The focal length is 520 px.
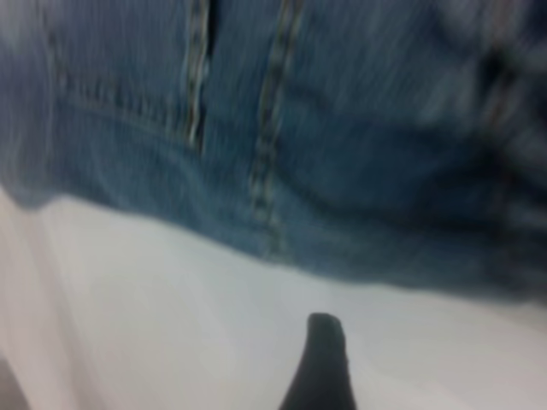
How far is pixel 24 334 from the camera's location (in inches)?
22.25

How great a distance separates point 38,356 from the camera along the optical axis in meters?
0.56

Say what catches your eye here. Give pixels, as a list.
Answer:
- pants (299, 128)

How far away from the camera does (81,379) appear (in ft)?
1.58

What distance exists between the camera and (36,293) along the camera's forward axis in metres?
0.48

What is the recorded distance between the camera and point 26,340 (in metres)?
0.57
